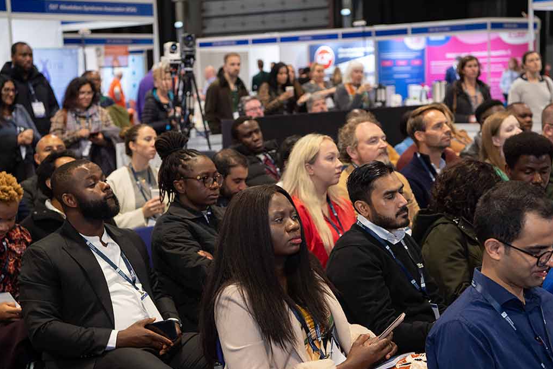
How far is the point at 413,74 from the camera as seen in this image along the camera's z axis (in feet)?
47.2

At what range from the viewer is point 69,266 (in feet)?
9.72

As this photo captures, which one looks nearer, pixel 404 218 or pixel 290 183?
pixel 404 218

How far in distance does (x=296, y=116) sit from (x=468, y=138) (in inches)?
63.2

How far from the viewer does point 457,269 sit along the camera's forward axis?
311cm

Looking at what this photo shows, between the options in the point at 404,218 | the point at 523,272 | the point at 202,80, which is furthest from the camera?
the point at 202,80

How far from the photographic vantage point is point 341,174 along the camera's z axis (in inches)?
184

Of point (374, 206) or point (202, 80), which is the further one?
point (202, 80)

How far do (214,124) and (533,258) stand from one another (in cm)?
705

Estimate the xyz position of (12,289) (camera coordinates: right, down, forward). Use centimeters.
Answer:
(-112, 44, 337)

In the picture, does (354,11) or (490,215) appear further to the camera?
(354,11)

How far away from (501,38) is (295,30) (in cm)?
530

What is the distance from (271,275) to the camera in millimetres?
2327

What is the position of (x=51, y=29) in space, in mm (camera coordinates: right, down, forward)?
(-2592, -1780, 9182)

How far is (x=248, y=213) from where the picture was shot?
2.36 metres

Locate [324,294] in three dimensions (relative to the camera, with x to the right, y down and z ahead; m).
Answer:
(0.15, 0.35, 2.54)

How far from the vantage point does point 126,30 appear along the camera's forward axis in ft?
66.3

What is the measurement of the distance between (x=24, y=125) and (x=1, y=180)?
11.1 ft

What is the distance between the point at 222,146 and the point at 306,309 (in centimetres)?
455

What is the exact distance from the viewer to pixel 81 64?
982 cm

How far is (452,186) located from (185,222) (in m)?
1.18

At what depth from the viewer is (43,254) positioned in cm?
294

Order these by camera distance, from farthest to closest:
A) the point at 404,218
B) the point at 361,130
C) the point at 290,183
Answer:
the point at 361,130, the point at 290,183, the point at 404,218
